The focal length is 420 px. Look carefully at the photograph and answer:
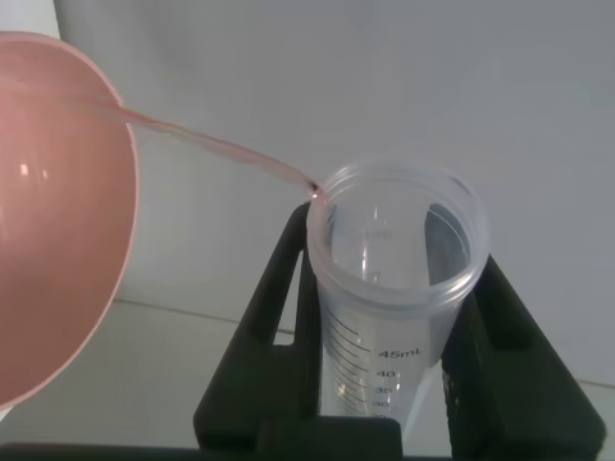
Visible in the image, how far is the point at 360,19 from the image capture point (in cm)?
23.9

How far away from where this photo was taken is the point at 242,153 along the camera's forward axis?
0.294 metres

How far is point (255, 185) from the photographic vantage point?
306mm

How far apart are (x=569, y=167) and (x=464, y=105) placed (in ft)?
0.278

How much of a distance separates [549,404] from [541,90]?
233mm

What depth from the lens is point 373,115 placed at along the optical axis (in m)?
0.267

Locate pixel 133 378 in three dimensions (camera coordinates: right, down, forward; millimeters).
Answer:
(-175, 151, 435)

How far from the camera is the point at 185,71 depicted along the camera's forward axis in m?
0.270

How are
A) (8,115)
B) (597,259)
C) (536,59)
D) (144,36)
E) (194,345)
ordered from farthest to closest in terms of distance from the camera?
(194,345) > (597,259) > (144,36) > (536,59) > (8,115)

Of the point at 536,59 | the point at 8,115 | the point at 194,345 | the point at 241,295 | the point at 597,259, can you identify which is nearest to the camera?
the point at 8,115

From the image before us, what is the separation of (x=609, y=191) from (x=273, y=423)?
0.981 feet

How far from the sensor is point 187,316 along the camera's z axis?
1.278ft

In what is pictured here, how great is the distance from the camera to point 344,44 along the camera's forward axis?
248 mm

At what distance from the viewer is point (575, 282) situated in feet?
1.013

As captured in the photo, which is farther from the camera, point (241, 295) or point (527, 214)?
point (241, 295)

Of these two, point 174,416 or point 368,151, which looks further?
point 174,416

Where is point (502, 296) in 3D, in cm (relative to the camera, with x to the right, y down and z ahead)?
(4.3, 1.5, 8.9)

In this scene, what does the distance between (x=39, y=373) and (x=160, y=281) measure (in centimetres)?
17.8

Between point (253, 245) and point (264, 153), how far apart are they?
3.12 inches

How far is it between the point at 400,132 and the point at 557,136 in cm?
10.1

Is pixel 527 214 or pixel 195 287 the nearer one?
pixel 527 214

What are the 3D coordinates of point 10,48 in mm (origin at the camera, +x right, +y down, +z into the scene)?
(-105, -65, 157)

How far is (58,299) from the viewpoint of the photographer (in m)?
0.227
